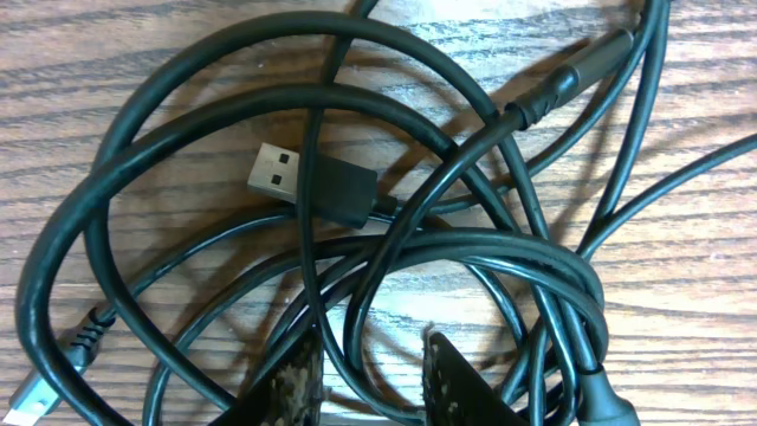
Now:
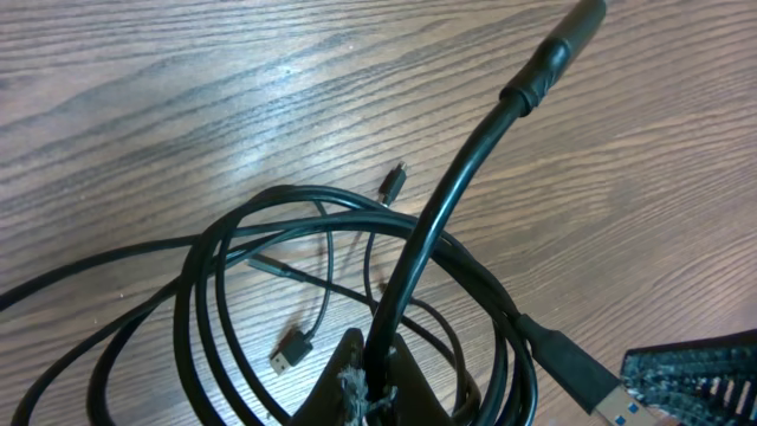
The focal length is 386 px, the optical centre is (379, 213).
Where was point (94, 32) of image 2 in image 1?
out of view
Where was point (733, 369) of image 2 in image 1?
moved
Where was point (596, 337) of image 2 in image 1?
out of view
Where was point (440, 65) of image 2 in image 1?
out of view
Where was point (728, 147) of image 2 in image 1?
out of view
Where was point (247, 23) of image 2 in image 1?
out of view
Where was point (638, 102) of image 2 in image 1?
out of view
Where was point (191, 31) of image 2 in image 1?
out of view
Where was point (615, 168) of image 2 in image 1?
out of view
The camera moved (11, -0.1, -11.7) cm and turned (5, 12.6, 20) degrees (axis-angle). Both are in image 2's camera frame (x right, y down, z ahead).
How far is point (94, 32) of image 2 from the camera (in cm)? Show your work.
Match in image 1: out of view, so can't triangulate
Depth ≈ 19.9 cm
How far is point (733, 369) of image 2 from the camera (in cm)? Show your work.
Match in image 1: it moved, so can't triangulate
Depth ≈ 13.3 cm
